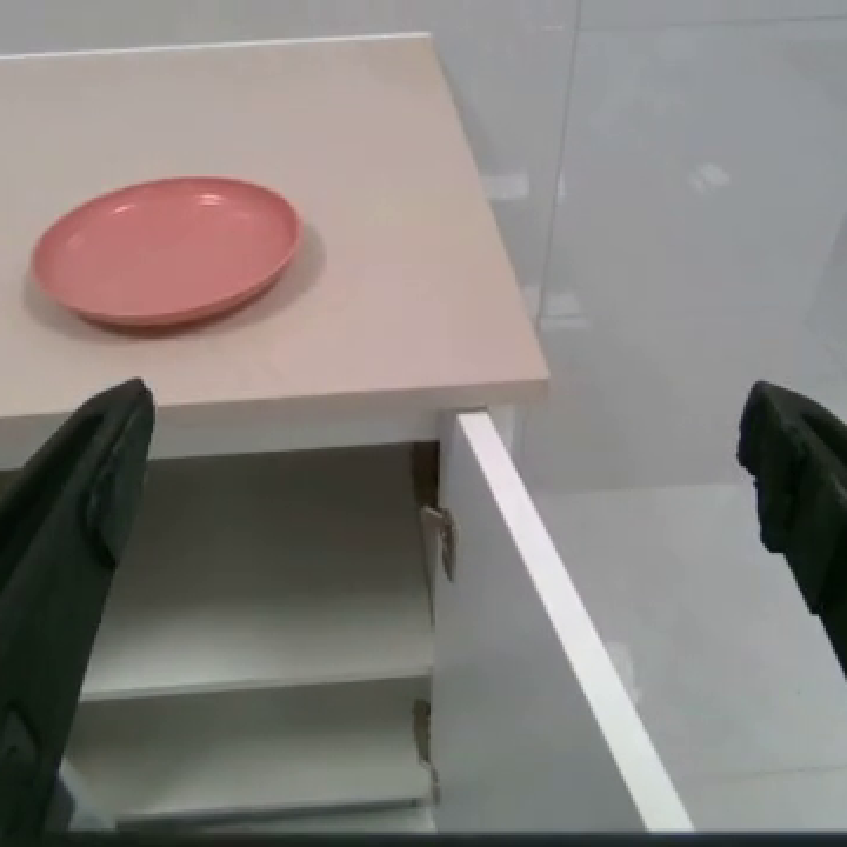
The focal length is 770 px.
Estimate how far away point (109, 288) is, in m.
0.48
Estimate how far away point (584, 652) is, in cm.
31.9
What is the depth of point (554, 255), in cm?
103.4
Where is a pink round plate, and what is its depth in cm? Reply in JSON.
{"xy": [175, 245], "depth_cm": 51.3}
